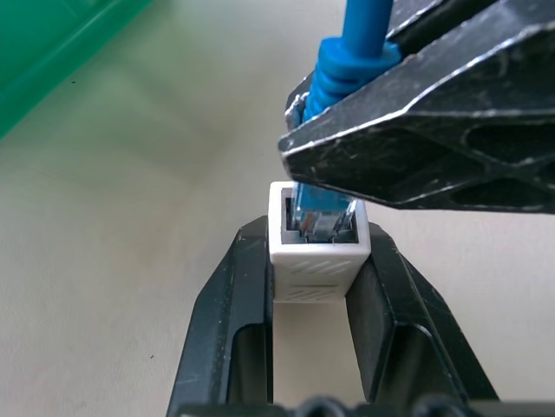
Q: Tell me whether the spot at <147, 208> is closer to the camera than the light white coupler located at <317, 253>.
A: Nope
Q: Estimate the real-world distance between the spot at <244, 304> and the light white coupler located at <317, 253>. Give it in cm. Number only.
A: 1.8
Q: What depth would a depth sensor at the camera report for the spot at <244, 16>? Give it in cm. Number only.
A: 13.8
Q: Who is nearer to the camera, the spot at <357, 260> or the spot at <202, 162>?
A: spot at <357, 260>
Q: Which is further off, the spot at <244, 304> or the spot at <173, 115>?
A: spot at <173, 115>
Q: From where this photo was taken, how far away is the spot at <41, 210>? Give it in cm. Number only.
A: 9.4
